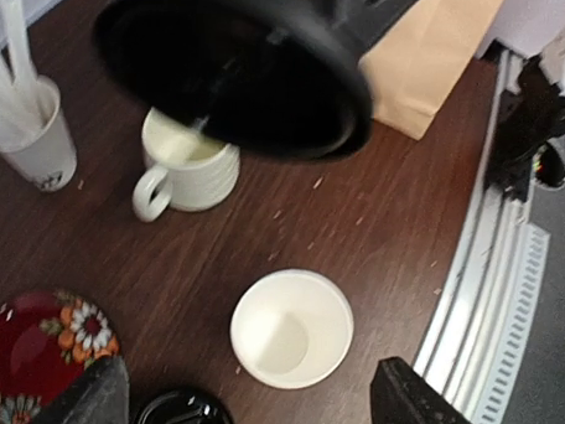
How far off is the lid at pixel (190, 419) from the hand's fingertips? -> roughly 28 cm
Tell me whether the cup at pixel (291, 326) is left or right of the end effector. -> Looks like right.
You're trying to reach the red flowered plate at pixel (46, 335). Move left or right? -> Left, as far as I can tell.
Advance the TCP 10 cm along its approach direction: would it remain short of the cup at pixel (291, 326)? -> Yes.
how far do I still have to push forward to be even with the red flowered plate -> That'd be 19 cm.
